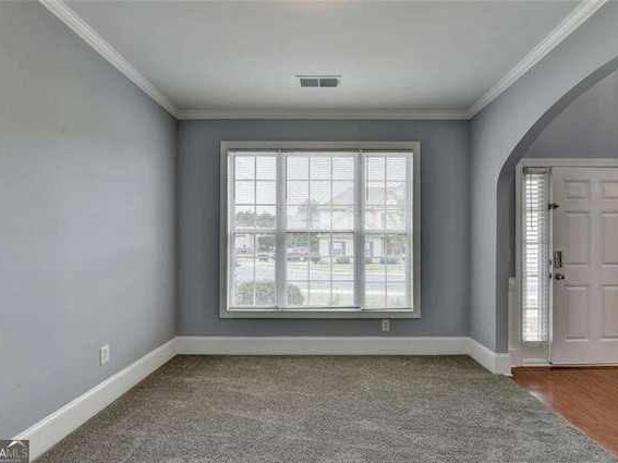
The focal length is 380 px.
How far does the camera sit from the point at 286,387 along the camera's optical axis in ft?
10.8

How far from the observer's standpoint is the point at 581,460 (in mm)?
2240

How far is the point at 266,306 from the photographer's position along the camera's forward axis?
13.8 feet

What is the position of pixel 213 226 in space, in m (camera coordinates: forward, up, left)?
(4.23, 0.06, 1.06)

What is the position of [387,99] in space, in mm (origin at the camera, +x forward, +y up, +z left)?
(3837, 1322, -787)

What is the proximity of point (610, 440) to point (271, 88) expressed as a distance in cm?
370

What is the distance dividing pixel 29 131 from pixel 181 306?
252cm

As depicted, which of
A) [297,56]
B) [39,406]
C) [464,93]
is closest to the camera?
[39,406]

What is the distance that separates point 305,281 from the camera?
4.23m

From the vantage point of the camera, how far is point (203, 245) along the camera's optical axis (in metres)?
4.24

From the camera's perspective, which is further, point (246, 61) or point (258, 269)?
point (258, 269)

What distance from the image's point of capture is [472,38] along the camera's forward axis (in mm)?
2670

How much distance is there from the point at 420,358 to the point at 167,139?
11.5 ft

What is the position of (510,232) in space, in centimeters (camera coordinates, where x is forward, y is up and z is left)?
(390, -1, -206)

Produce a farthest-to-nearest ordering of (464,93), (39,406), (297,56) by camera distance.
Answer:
(464,93) → (297,56) → (39,406)

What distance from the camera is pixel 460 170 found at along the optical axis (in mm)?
4237

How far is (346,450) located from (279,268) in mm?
2183

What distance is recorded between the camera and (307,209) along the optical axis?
13.9 ft

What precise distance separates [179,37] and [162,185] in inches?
63.8

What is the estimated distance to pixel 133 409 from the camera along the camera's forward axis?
285 centimetres

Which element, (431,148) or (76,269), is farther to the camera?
(431,148)

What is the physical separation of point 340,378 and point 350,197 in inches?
74.0

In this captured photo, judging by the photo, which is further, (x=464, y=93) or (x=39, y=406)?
(x=464, y=93)
